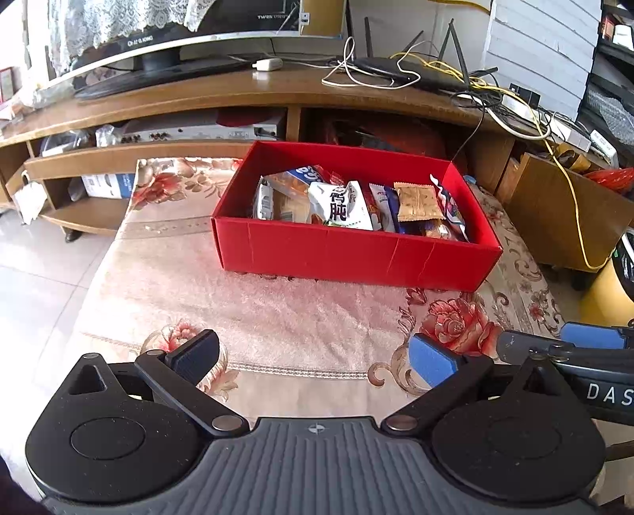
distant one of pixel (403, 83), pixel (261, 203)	Pixel (403, 83).
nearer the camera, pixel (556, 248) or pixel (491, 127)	Pixel (491, 127).
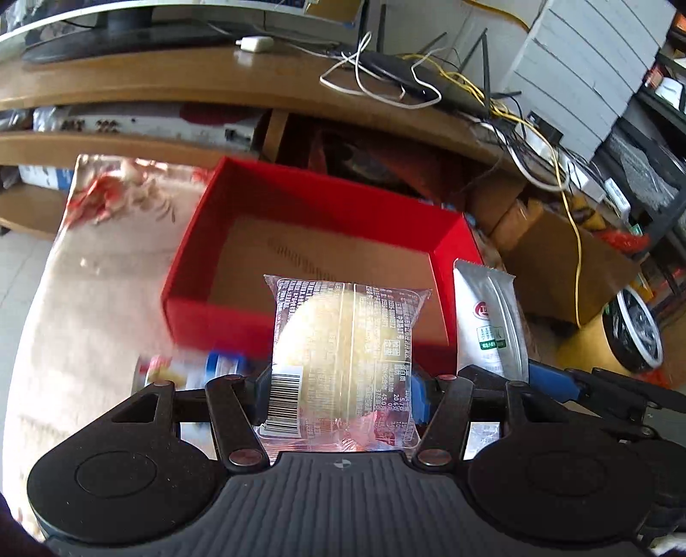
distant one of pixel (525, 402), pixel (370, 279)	Pixel (370, 279).
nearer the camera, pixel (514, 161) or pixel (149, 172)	Pixel (149, 172).
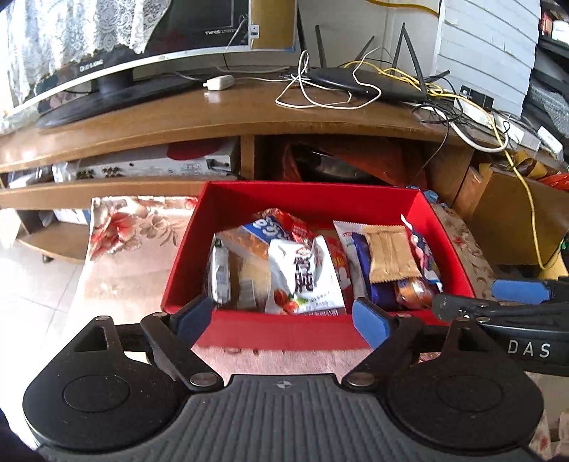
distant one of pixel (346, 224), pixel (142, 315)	Pixel (346, 224).
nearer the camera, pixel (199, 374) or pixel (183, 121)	Pixel (199, 374).
